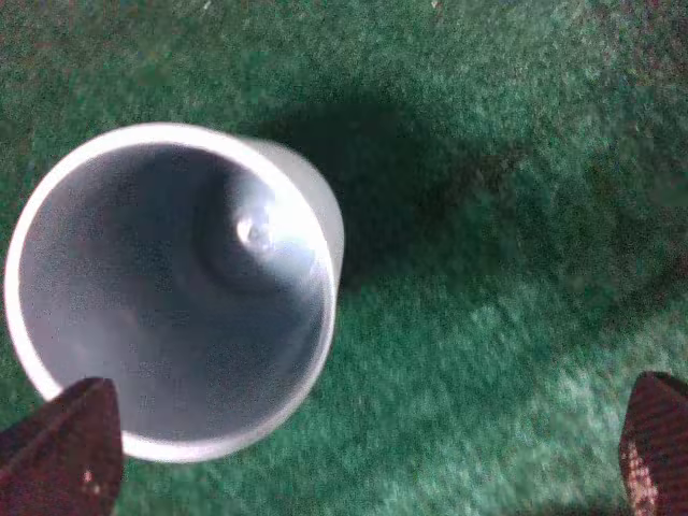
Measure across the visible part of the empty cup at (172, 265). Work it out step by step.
True size ~ 7.7 cm
Opposite edges: (149, 460), (190, 125)
Apparent size = sqrt((190 - 149)**2 + (460 - 125)**2) = 337 px
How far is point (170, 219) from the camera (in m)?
0.230
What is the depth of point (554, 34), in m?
0.238
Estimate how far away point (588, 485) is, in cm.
26.2
